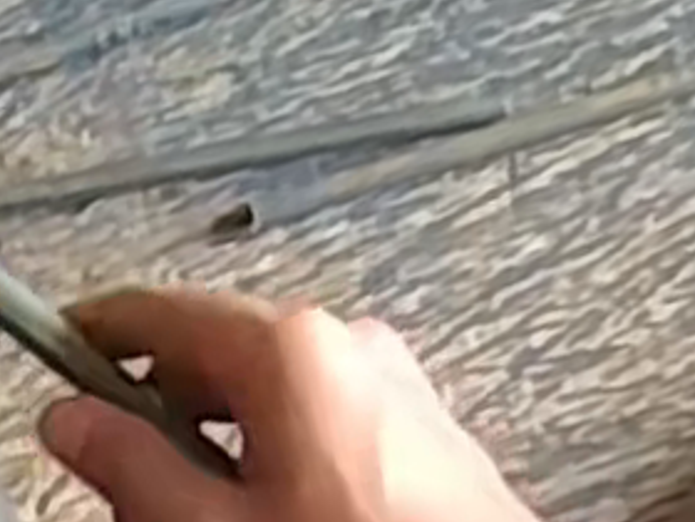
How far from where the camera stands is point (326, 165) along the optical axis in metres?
0.70

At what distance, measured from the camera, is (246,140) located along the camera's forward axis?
0.70 meters

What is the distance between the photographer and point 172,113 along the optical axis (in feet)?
2.29

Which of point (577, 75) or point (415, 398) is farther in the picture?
point (577, 75)

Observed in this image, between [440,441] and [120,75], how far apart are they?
37.0 centimetres

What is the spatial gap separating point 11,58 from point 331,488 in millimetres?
394

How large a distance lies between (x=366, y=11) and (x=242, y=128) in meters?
0.07

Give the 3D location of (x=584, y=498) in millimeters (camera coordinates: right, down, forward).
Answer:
(90, 91, 689)

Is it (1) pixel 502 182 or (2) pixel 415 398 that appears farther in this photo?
(1) pixel 502 182

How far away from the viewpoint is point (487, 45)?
28.37 inches

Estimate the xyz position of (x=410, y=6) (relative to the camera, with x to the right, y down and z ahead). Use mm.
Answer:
(26, -105, 718)

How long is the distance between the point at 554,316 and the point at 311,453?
0.36 m

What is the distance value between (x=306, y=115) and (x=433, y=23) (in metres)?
0.07

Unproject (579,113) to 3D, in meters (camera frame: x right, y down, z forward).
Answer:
(0.093, -0.060, 0.718)

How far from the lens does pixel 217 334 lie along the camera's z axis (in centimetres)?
36.9

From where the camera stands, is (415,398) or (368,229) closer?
(415,398)

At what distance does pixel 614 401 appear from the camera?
0.70 metres

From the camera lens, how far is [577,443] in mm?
691

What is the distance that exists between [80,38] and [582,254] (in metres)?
0.22

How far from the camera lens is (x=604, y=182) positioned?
2.345 feet

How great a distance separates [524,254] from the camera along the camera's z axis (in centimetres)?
70.3
